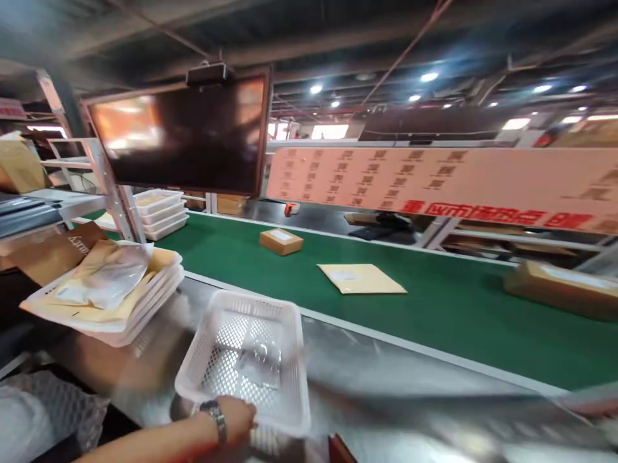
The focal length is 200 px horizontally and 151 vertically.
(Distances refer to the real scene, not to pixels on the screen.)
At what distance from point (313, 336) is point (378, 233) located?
125.7cm

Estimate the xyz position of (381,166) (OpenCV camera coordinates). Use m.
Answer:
(0.124, -0.165, 0.500)

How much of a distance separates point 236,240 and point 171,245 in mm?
471

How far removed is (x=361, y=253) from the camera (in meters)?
1.682

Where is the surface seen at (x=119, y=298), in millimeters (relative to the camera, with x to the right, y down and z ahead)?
(-508, 267, 425)

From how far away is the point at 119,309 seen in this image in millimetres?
396

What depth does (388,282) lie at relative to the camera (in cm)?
122.4

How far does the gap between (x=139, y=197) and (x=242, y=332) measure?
4.444 feet

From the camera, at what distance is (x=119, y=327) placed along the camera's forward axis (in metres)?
0.356

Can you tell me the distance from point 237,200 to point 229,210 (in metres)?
0.134

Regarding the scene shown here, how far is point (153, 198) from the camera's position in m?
1.272

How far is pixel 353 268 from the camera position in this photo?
1253mm

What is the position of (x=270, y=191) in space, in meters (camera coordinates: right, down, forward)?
(-0.088, -0.135, 0.537)

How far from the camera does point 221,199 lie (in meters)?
1.726

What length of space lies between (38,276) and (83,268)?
0.463 ft

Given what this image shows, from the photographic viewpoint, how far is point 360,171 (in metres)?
0.507

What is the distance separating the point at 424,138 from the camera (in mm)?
1377
